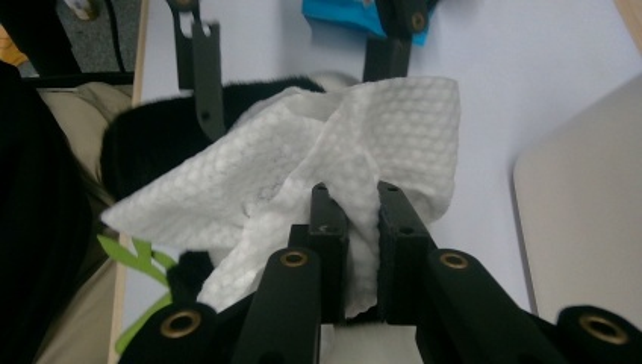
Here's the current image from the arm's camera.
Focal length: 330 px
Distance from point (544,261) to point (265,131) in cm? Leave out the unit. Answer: 23.7
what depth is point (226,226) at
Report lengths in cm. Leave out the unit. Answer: 11.2
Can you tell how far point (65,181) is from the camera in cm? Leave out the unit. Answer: 30.5
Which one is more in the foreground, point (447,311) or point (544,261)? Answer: point (447,311)
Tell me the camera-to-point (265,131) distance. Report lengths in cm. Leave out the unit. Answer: 9.5
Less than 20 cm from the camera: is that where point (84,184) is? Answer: no
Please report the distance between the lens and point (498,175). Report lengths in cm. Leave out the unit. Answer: 28.2
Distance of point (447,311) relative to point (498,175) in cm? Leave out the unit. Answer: 26.2
